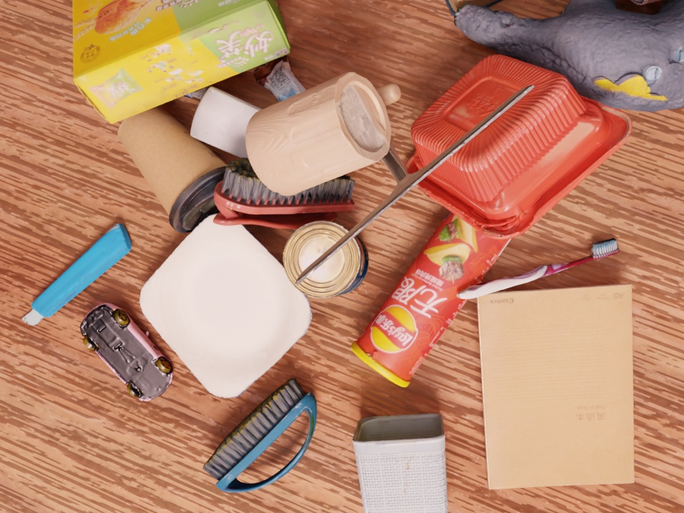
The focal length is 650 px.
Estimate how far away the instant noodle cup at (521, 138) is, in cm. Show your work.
Opposite edges: (433, 200), (567, 79)
Actual size parallel to the image plane ≈ 16.8 cm
Apparent size = √((567 − 433)² + (200 − 79)²) = 181 px
Distance from the camera = focal length × actual size / apparent size = 650 × 16.8 / 181 = 60.3 cm
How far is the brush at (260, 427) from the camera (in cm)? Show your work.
Opposite edges: (220, 489), (314, 396)
Actual size parallel to the image plane ≈ 14.1 cm
Apparent size = √((314 − 220)² + (489 − 396)²) = 132 px
Distance from the camera = focal length × actual size / apparent size = 650 × 14.1 / 132 = 69.4 cm
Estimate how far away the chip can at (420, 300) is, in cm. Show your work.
Opposite edges: (477, 229), (376, 372)
Actual size parallel to the image plane ≈ 17.9 cm
Apparent size = √((477 − 376)² + (372 − 229)²) = 175 px
Distance from the camera = focal length × actual size / apparent size = 650 × 17.9 / 175 = 66.5 cm
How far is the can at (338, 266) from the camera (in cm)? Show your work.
Opposite edges: (282, 260), (368, 261)
Actual size parallel to the image plane ≈ 8.7 cm
Apparent size = √((368 − 282)² + (261 − 260)²) = 86 px
Distance from the camera = focal length × actual size / apparent size = 650 × 8.7 / 86 = 65.8 cm
